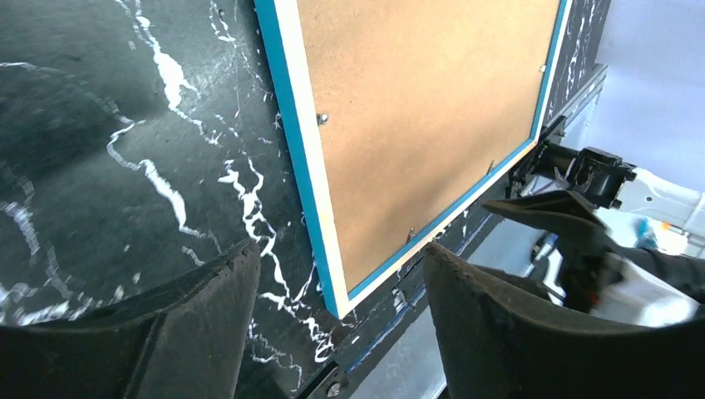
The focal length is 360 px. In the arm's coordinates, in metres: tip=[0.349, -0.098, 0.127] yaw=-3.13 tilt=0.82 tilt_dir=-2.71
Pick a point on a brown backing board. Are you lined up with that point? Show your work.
Brown backing board: at (424, 66)
Where the gripper would land if lowered vertically: (210, 158)
Offset right in the picture ≈ 0.199 m
Offset up in the picture ≈ 0.026 m
Picture right, in the arm's axes = (cos(yaw), sin(yaw)) = (cos(-3.13), sin(-3.13)) = (-1.000, -0.012)
Picture up, in the arm's axes = (-sin(yaw), cos(yaw)) = (0.012, -1.000)
Move = offset right × picture right + offset up × picture up = 0.199 × (-1.000, -0.012) + 0.026 × (0.012, -1.000) = (-0.199, -0.028) m
Target = tip + move = (0.349, -0.098) + (-0.199, -0.028) = (0.150, -0.126) m
Distance to move = √((-0.199)² + (-0.028)²) = 0.201 m
Lined up (within 0.02 m)? 0.201 ≥ 0.02, so no
